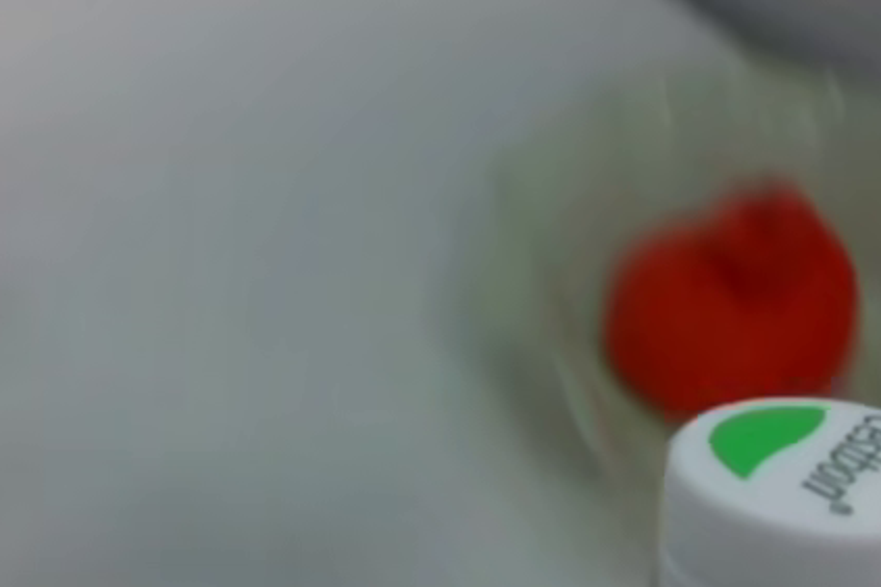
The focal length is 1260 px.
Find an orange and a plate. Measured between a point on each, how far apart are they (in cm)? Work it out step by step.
Orange: at (734, 302), depth: about 42.5 cm
Plate: at (565, 213), depth: about 49.6 cm
Gap in the image plane: about 6.2 cm
Depth gap = 49.6 - 42.5 = 7.1 cm
Total distance = sqrt(gap in the image plane^2 + depth gap^2) = sqrt(6.2^2 + 7.1^2) = 9.4 cm
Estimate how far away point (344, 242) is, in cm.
51.0
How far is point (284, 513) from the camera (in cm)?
41.5
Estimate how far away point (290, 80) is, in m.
0.584
